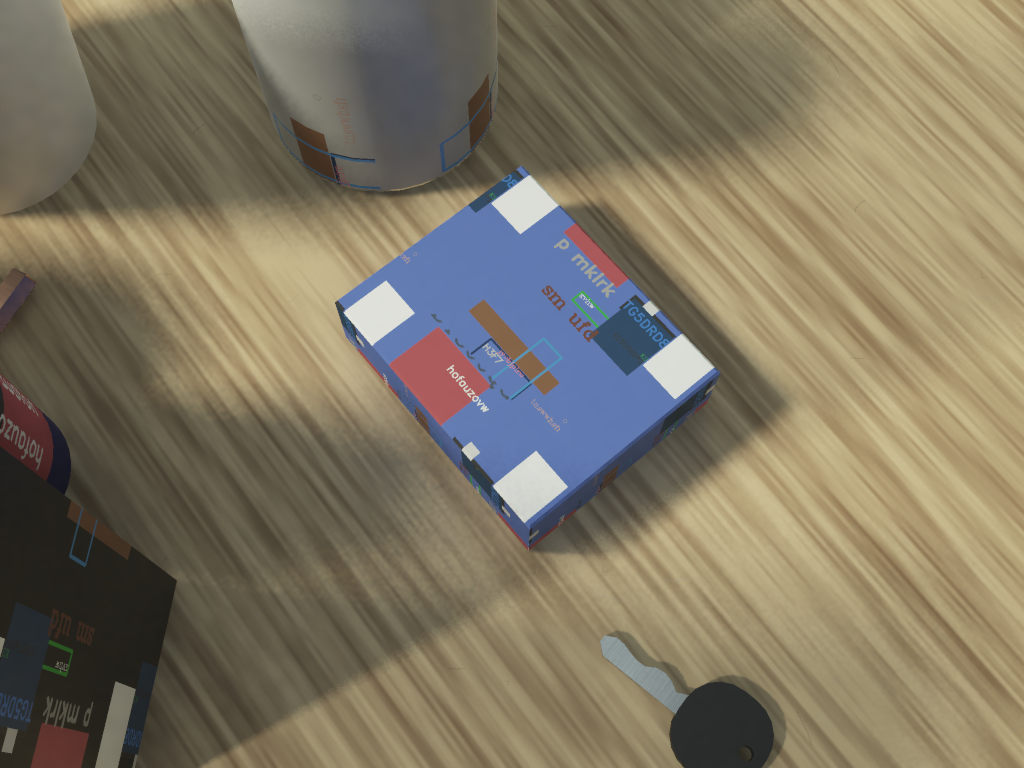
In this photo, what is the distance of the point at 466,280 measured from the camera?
34.3 cm

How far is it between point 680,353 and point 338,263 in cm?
11.2

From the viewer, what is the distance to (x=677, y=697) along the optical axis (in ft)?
1.072

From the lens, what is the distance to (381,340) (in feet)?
1.104

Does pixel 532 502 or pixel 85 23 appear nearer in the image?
pixel 532 502

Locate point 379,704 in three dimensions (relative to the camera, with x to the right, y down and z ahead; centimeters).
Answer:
(-3.6, 8.7, 32.9)

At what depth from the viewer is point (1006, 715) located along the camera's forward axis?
328mm

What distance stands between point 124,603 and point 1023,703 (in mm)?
239

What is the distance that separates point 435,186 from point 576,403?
9.7 centimetres

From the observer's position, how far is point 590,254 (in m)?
0.346

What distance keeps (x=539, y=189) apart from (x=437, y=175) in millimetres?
42

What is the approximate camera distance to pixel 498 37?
0.404 m

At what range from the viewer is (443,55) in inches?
12.83

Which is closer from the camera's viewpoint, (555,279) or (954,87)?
(555,279)

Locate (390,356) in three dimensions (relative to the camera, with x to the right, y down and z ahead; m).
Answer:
(-0.034, -0.008, 0.335)

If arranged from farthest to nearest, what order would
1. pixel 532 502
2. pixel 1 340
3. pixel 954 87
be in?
pixel 954 87 > pixel 1 340 > pixel 532 502

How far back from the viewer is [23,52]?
1.063ft
